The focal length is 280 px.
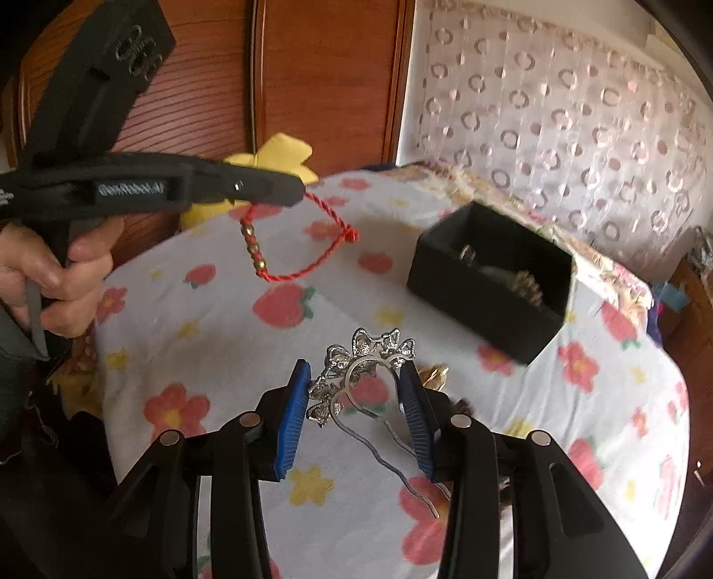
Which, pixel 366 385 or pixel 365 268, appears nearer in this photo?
pixel 366 385

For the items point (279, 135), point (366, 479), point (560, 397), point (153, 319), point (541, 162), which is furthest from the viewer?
point (541, 162)

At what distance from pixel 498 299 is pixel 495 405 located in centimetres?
7.5

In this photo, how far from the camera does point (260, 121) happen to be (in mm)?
669

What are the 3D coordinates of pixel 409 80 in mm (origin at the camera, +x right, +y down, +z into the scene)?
(436, -1762, 1644)

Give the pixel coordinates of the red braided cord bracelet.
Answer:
[294, 249]

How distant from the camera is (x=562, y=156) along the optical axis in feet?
4.12

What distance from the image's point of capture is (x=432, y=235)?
0.697ft

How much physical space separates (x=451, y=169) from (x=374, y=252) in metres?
1.17

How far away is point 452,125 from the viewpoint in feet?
5.52

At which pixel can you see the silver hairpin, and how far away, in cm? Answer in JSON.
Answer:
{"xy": [359, 371], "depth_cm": 12.2}

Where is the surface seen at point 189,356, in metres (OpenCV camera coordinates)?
(-0.124, 0.042, 0.175)

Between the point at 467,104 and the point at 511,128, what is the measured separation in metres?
0.37

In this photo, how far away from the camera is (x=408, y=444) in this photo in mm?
146

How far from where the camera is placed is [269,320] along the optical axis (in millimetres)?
206

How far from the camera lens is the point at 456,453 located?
2.58 inches

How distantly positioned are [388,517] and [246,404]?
4.33 inches

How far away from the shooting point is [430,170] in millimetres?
1173

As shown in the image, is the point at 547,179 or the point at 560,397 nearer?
the point at 560,397
